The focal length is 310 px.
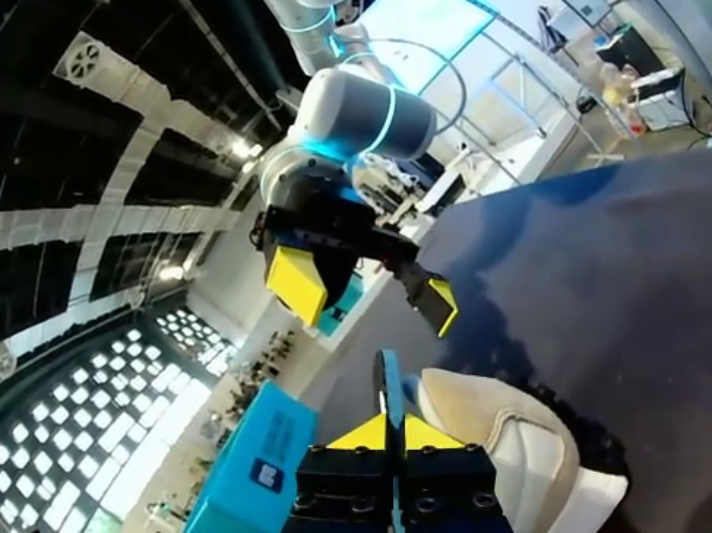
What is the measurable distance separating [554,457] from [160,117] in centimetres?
569.0

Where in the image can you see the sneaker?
[524, 450]

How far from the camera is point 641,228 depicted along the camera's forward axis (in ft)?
0.57

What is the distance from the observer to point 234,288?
743.7 cm

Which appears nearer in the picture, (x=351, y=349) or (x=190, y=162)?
(x=351, y=349)

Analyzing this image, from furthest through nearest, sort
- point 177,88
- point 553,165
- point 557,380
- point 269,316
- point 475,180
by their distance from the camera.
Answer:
point 269,316 > point 177,88 > point 475,180 > point 553,165 > point 557,380

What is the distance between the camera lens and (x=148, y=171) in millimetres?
4648

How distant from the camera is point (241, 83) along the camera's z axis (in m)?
5.07

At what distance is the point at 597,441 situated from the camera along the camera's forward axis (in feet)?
0.37

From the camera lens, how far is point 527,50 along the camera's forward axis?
2145 millimetres

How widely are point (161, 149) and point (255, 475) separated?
603.1 centimetres

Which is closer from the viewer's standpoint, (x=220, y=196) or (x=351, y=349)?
(x=351, y=349)

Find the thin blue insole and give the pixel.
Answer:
(391, 383)

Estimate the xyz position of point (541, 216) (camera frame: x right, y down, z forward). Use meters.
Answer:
(0.240, -0.071, 0.351)

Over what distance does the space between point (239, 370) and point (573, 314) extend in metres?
7.98

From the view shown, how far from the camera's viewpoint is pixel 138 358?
5983 millimetres

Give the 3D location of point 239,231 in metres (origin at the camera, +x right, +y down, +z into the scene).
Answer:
(-2.924, -0.910, 7.320)

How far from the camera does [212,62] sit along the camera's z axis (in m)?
4.06

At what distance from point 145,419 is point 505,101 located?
8498mm
